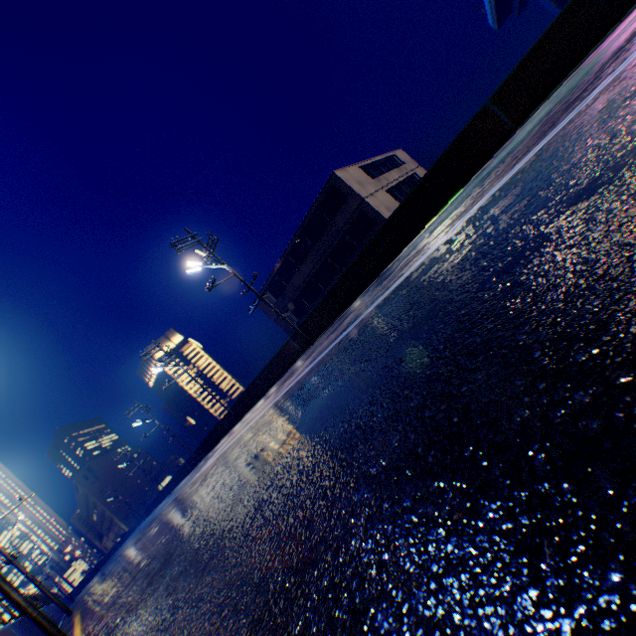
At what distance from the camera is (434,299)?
2.62m

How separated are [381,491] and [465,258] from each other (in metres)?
2.27

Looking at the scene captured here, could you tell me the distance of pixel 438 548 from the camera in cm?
77

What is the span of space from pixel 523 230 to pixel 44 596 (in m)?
37.2

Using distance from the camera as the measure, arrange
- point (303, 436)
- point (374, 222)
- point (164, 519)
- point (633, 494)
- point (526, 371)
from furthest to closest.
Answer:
point (374, 222)
point (164, 519)
point (303, 436)
point (526, 371)
point (633, 494)

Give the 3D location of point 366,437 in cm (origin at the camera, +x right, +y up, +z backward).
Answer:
(25, -62, -164)

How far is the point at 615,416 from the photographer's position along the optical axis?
0.65 meters

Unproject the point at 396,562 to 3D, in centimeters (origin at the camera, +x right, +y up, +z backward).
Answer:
(21, -65, -84)

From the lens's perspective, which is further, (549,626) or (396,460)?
(396,460)

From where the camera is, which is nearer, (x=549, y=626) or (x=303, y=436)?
(x=549, y=626)

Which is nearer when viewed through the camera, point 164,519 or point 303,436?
point 303,436

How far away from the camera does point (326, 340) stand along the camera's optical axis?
35.3ft

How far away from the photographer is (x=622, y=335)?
2.58ft

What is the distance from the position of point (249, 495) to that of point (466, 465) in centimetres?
251

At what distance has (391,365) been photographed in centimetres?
225

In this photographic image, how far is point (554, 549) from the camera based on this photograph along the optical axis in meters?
0.56

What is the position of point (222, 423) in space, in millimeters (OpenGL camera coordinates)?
(-8590, -9480, -28484)

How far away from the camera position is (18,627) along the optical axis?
891 centimetres

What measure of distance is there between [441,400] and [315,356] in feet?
26.7

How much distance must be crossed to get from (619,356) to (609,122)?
8.23 feet

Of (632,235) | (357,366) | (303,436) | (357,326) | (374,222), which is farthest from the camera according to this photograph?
(374,222)

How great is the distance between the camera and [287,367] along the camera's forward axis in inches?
806

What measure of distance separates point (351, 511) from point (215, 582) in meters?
1.30
